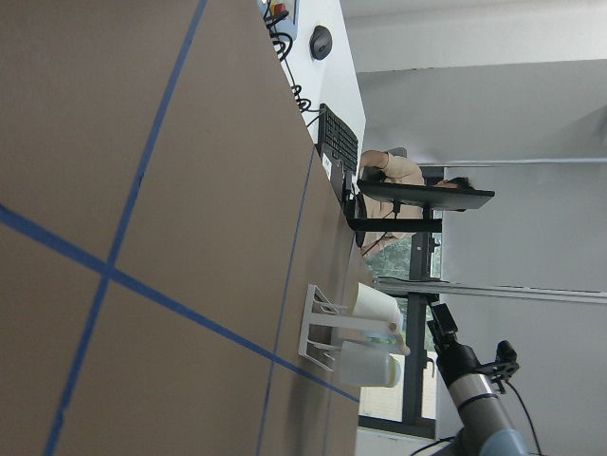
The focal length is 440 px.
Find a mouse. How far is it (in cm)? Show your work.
Position in the image: (321, 42)
Endpoints: (320, 26), (320, 59)
Apparent span = 59 - 26 = 33 px
Actual span ≈ 8.2 cm
Depth = focal length · actual span / apparent span = 440 · 8.2 / 33 = 109.3 cm
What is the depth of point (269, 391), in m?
0.680
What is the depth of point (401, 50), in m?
2.350
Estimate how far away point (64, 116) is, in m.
0.304
